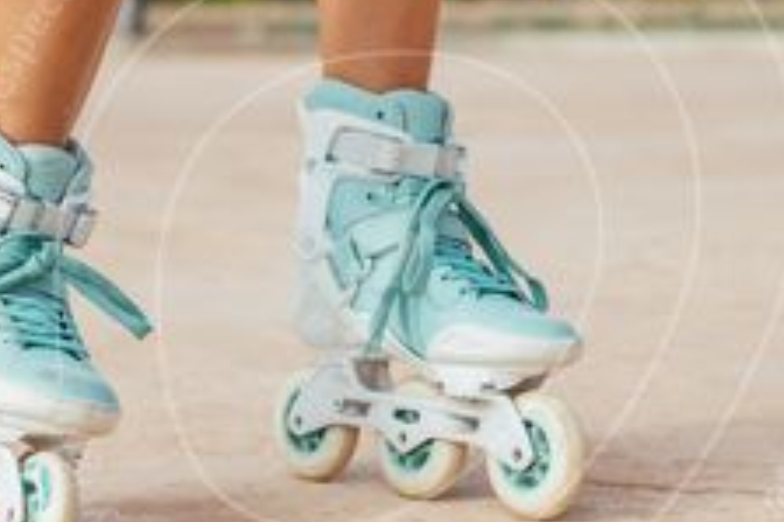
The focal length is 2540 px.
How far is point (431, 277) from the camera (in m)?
2.164
